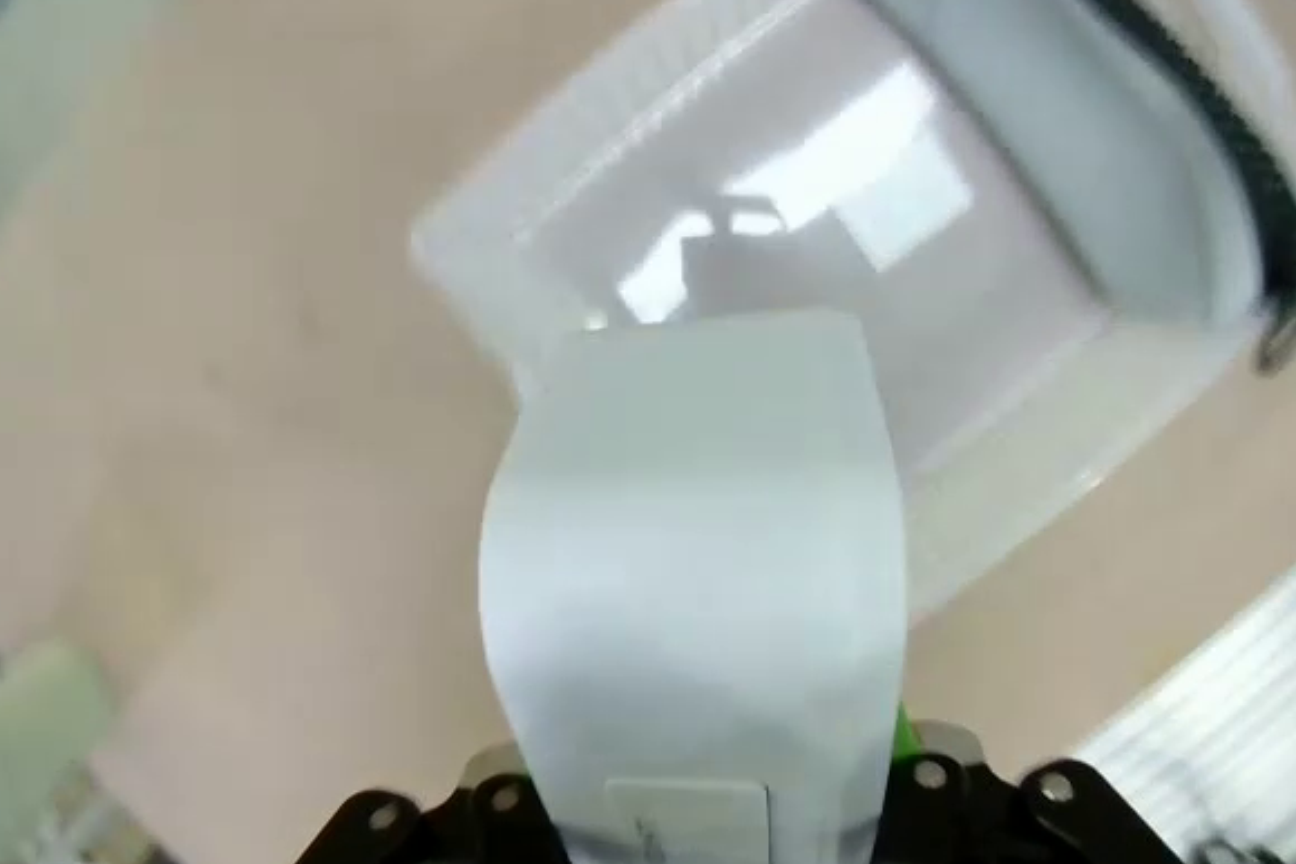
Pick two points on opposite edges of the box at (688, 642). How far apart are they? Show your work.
Real size ≈ 4.5 cm
Endpoints: (488, 662), (907, 622)
Apparent size = √((907 − 488)² + (662 − 622)²) = 421 px
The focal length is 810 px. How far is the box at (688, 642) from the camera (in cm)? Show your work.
Distance = focal length × real size ÷ apparent size = 810 × 4.5 ÷ 421 = 8.7 cm
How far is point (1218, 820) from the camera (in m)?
0.551
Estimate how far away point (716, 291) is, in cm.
32.5
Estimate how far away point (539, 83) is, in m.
0.309
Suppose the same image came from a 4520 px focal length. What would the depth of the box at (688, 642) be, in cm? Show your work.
Distance = focal length × real size ÷ apparent size = 4520 × 4.5 ÷ 421 = 48.3 cm
